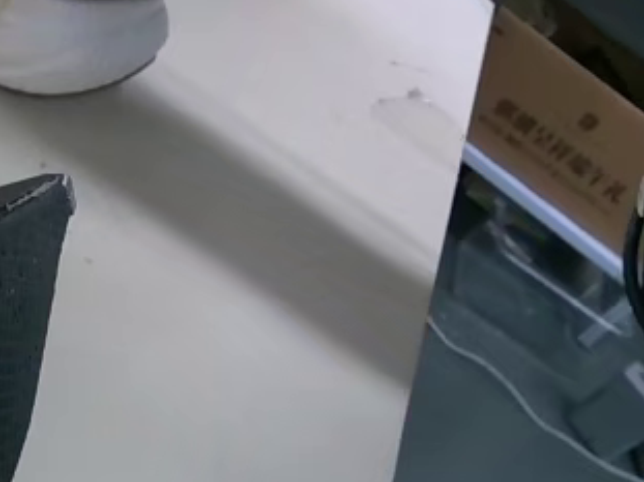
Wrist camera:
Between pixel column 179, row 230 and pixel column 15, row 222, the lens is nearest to pixel column 15, row 222.
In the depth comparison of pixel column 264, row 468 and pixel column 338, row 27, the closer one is pixel column 264, row 468.
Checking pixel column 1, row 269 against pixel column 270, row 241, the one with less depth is pixel column 1, row 269.
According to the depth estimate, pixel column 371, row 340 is 299 mm from the camera.
